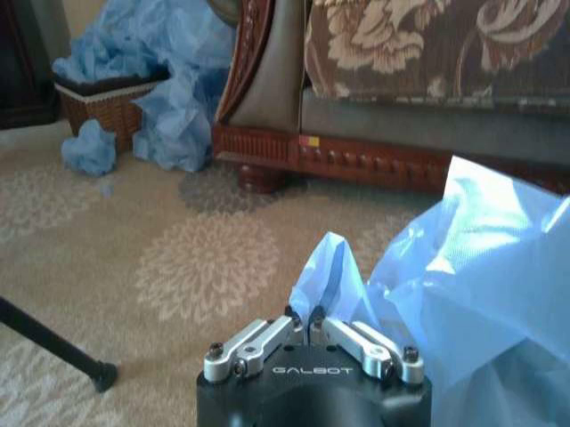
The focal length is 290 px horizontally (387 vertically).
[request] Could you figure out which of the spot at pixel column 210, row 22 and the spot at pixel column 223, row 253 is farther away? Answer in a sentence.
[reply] Comparing the spot at pixel column 223, row 253 and the spot at pixel column 210, row 22, the more distant object is the spot at pixel column 210, row 22.
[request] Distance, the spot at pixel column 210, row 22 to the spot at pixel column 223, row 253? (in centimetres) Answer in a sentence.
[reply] The vector from the spot at pixel column 210, row 22 to the spot at pixel column 223, row 253 has a length of 67.7 cm.
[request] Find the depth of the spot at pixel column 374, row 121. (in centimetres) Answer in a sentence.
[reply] Seen from the camera, the spot at pixel column 374, row 121 lies at a depth of 72.2 cm.
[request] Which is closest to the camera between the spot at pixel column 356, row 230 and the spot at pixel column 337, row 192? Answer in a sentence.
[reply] Weighing the spot at pixel column 356, row 230 against the spot at pixel column 337, row 192 for camera distance, the nearer is the spot at pixel column 356, row 230.
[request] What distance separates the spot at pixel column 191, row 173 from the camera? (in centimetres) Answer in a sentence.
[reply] From the viewpoint of this photo, the spot at pixel column 191, row 173 is 101.2 cm away.
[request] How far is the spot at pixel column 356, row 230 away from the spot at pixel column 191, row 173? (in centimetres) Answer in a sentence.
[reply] distance from the spot at pixel column 356, row 230 to the spot at pixel column 191, row 173 is roughly 59.1 cm
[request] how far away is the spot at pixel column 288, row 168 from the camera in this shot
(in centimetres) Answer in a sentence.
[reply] The spot at pixel column 288, row 168 is at a depth of 81.8 cm.
